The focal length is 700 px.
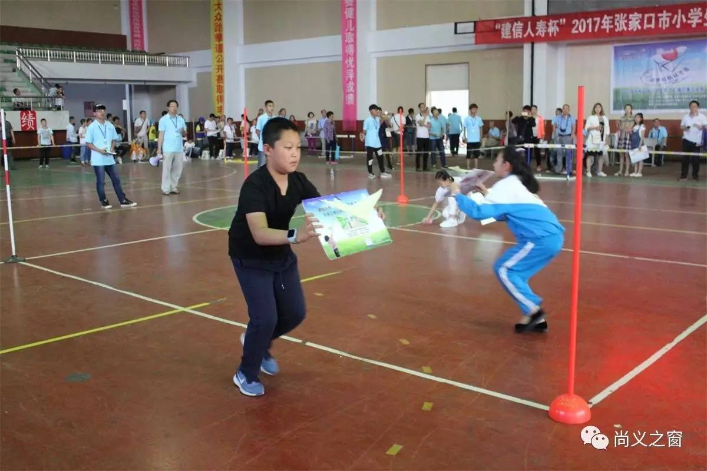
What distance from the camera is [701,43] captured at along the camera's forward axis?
21609mm

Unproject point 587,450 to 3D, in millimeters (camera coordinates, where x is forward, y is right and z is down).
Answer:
(3951, 1316, 1207)

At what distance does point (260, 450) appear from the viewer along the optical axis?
4.00 meters

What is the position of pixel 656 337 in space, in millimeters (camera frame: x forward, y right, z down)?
(5844, 2515, 850)

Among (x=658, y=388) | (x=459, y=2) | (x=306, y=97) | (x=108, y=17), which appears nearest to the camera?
(x=658, y=388)

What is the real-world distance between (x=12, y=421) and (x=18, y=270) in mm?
4582

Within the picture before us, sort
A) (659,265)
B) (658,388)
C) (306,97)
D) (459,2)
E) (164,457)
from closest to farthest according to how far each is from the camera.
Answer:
1. (164,457)
2. (658,388)
3. (659,265)
4. (459,2)
5. (306,97)

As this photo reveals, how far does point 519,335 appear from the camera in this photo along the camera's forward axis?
5.97 m

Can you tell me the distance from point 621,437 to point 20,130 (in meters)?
28.9

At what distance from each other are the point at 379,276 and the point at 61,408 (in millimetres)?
4166

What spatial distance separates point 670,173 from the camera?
19.7 m

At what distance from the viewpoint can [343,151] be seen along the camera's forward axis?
3083 cm

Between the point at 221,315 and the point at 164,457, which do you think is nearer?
the point at 164,457

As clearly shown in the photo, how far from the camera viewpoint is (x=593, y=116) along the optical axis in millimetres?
18203

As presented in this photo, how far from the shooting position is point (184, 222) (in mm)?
12047

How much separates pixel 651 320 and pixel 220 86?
104ft

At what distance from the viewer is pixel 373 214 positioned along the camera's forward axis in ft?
14.6

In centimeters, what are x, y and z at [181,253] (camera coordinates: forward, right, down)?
(945, -232, 24)

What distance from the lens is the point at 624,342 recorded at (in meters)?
5.73

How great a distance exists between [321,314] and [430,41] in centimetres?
2291

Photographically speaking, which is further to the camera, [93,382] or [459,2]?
[459,2]

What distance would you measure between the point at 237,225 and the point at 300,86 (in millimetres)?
29229

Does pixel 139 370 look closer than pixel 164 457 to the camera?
No
